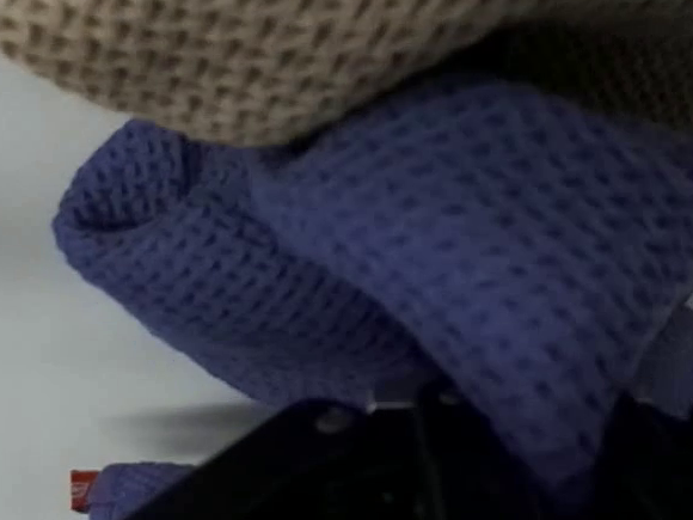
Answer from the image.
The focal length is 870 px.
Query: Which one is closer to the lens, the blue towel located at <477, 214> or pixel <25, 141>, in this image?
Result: Looks like the blue towel located at <477, 214>.
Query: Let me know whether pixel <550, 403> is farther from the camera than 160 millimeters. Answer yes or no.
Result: no
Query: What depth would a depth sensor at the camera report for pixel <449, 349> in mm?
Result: Looks like 118 millimeters.
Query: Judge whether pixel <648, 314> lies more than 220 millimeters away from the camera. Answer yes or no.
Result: no
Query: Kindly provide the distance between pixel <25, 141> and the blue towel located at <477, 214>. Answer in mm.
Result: Straight line: 160 millimeters.
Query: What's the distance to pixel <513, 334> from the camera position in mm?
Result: Looks like 115 millimeters.
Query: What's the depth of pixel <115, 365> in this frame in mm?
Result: 278 millimeters, roughly.
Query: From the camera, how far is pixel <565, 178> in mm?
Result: Its depth is about 123 millimeters.
